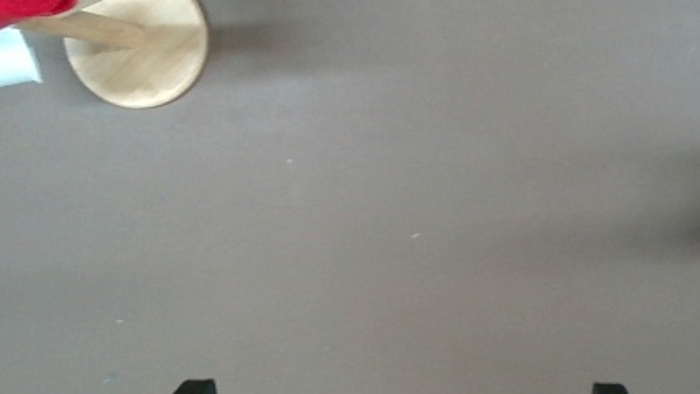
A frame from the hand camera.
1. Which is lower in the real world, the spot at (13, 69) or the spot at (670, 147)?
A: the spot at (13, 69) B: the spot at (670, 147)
B: the spot at (670, 147)
